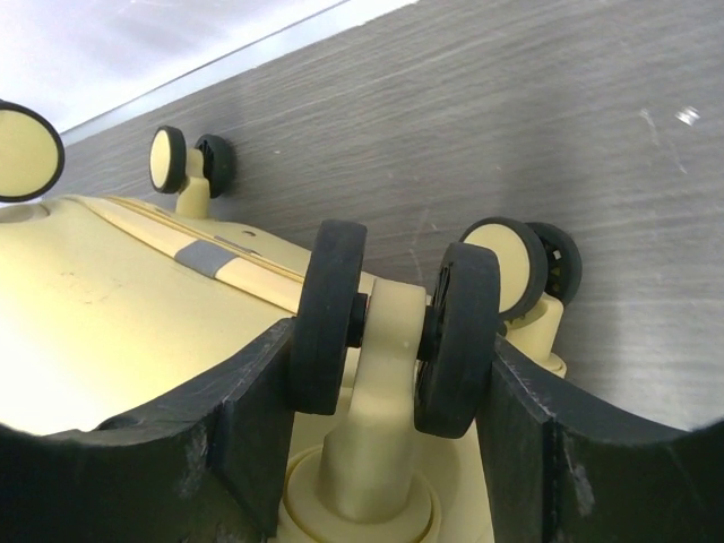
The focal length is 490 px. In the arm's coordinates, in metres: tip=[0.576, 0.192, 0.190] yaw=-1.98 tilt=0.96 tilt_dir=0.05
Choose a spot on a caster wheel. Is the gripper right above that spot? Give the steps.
Caster wheel: at (456, 347)
Where the gripper would land: (539, 295)
Error right in the picture ≈ 0.032 m (measured parallel to the ground, though from here the point appears left of the landing spot)
Error up in the picture ≈ 0.003 m
Picture right, in the arm's axes = (cos(yaw), sin(yaw)) = (cos(-1.98), sin(-1.98)) = (-0.398, -0.917)
Picture up, in the arm's axes = (-sin(yaw), cos(yaw)) = (0.917, -0.398)
Move = error right × picture right + error up × picture up = 0.032 × (-0.398, -0.917) + 0.003 × (0.917, -0.398) = (-0.010, -0.031) m
Goal = tip + move = (0.576, 0.192) + (-0.010, -0.031) = (0.566, 0.161) m
Length of the move = √((-0.010)² + (-0.031)²) = 0.033 m
Lined up (within 0.02 m)? 0.033 ≥ 0.02, so no
